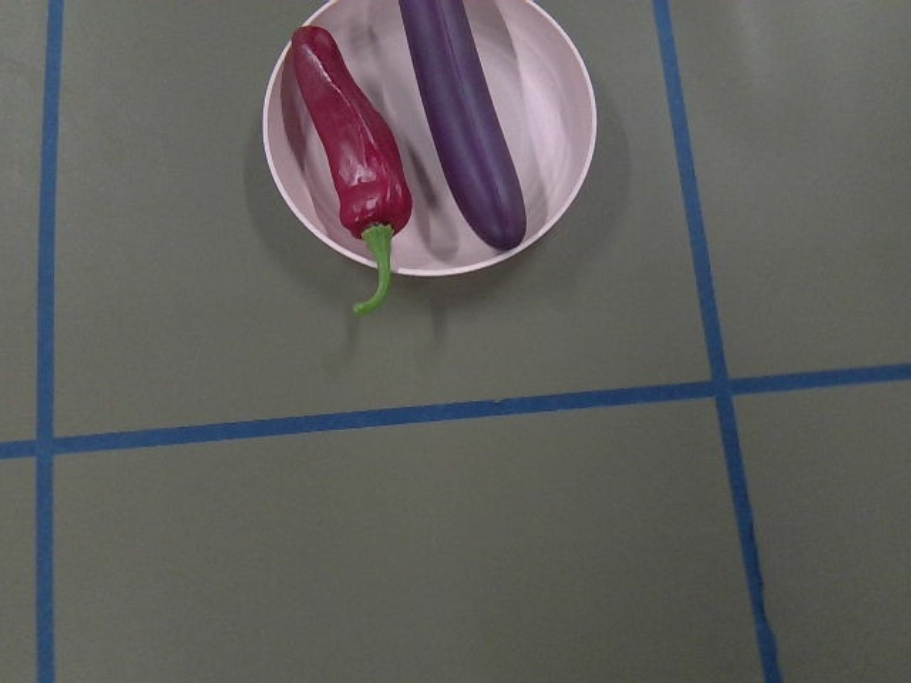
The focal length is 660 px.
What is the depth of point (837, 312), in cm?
40.3
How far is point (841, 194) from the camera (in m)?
0.415
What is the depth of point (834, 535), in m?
0.382
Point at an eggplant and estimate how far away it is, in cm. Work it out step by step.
Pixel: (478, 170)
Edge pixels: (431, 132), (495, 111)
Size in pixels = √((495 - 431)² + (132 - 111)²) = 67 px
True size ≈ 3.9 cm
Depth = focal length × true size / size in pixels = 660 × 3.9 / 67 = 38.4 cm
